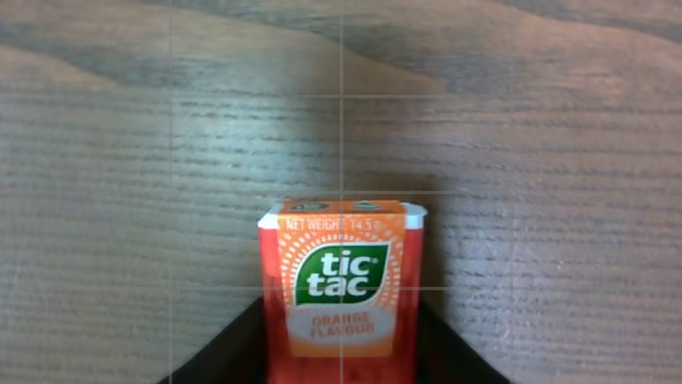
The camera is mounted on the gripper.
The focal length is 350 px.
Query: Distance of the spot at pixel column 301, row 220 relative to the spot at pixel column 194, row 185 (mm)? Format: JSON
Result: {"value_mm": 36}
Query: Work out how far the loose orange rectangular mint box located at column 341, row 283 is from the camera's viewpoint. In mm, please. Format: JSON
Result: {"value_mm": 76}
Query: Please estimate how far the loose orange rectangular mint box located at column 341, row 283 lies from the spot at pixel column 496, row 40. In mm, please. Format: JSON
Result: {"value_mm": 71}
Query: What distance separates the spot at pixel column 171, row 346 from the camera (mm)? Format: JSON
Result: {"value_mm": 98}
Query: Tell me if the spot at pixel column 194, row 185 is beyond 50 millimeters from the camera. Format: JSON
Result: {"value": true}
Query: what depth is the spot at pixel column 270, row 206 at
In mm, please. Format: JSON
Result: {"value_mm": 93}
